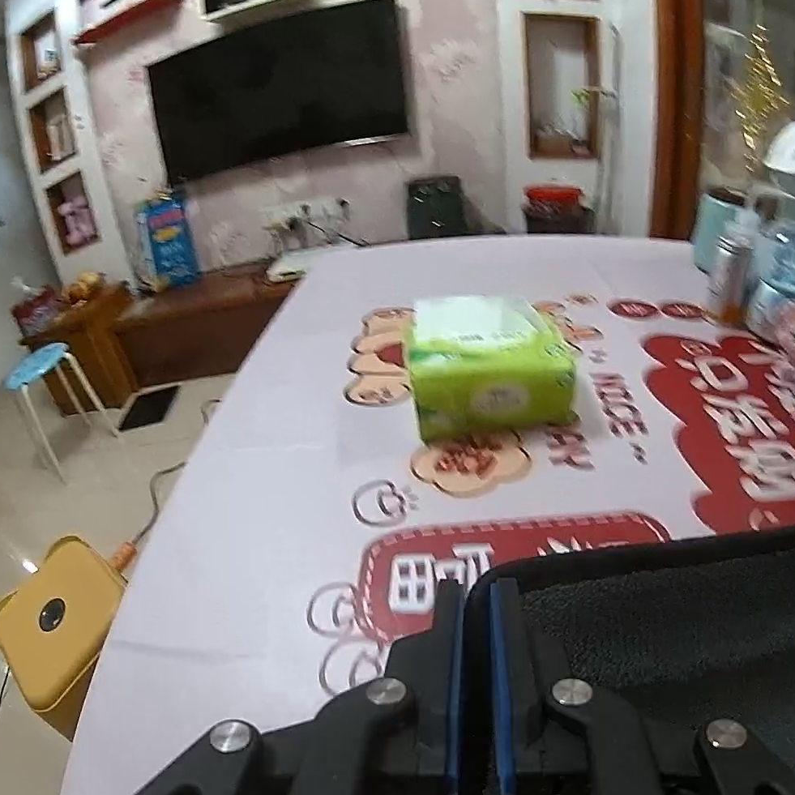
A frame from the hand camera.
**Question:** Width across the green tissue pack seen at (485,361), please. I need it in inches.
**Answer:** 5.4 inches

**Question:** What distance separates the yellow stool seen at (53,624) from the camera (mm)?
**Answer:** 610 millimetres

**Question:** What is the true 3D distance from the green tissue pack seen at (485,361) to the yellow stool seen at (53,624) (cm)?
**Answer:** 84.0 centimetres

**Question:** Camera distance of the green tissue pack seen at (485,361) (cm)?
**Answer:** 38.9 centimetres

